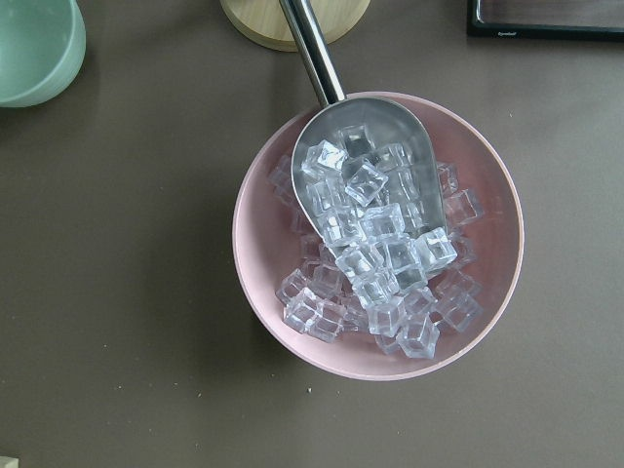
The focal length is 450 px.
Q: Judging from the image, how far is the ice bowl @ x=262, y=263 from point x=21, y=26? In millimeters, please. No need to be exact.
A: In the real scene, the ice bowl @ x=262, y=263 and point x=21, y=26 are separated by 325 mm, point to point.
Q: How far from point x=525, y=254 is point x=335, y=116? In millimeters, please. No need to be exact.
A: The 3D distance between point x=335, y=116 and point x=525, y=254 comes to 218 mm.
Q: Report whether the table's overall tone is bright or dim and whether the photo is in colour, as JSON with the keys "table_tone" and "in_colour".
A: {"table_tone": "dim", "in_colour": true}
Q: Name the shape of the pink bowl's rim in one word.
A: Round
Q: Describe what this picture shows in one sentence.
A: A metal scoop rests in a pink bowl of clear, ice-like cubes on a dark table, with parts of a few other items at the edges of the view.
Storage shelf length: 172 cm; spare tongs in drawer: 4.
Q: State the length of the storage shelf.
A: The storage shelf is 172 cm long.
